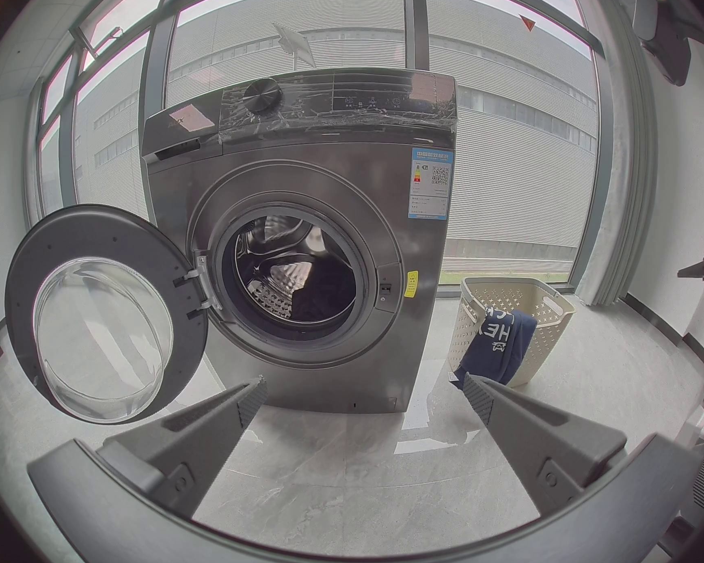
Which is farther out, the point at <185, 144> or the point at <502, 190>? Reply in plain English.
That's the point at <502, 190>.
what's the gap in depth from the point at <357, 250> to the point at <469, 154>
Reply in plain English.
I'd say 544 millimeters.
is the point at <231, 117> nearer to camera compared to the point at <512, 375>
Yes.
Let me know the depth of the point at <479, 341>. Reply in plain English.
It's 493 millimeters away.
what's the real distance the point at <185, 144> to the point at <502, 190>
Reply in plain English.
1376 millimeters
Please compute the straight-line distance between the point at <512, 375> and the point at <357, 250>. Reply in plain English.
About 531 millimeters.
